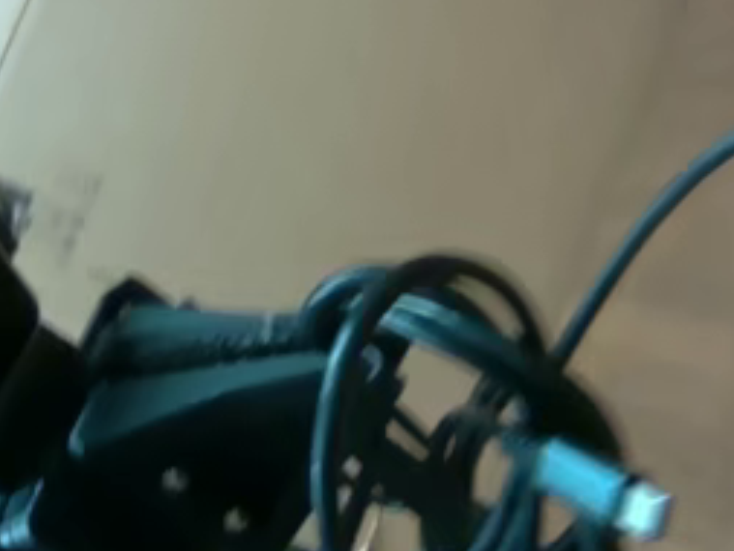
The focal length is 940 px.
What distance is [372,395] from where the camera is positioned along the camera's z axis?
0.21m

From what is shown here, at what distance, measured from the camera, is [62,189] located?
1.01m

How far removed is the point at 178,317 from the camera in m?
0.26

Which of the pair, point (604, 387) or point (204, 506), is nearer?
point (204, 506)

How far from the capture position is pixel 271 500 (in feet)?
0.77

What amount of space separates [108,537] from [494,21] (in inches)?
36.75

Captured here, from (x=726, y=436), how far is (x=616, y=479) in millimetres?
542

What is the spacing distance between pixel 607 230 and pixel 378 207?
25.0 centimetres

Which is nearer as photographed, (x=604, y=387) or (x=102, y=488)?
(x=102, y=488)

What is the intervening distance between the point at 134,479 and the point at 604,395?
72.1 centimetres

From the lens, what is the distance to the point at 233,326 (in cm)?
24.4

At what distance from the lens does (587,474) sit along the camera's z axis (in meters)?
0.18

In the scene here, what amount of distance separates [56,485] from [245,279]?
81.7 centimetres

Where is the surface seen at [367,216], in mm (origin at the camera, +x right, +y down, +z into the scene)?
(-2, -65, 1058)

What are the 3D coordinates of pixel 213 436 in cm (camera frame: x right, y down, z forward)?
(-3.6, 3.8, 21.9)

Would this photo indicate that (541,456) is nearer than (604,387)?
Yes

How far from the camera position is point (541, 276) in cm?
108.8

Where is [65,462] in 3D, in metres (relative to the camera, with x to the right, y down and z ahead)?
(-0.076, 0.047, 0.230)

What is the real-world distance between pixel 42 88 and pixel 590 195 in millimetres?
621

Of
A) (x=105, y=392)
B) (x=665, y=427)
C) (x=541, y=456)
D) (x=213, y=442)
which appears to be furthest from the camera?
(x=665, y=427)

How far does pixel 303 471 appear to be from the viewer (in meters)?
0.23

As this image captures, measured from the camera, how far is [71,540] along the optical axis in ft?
0.73

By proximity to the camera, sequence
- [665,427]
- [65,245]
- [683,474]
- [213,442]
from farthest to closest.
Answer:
[65,245], [665,427], [683,474], [213,442]
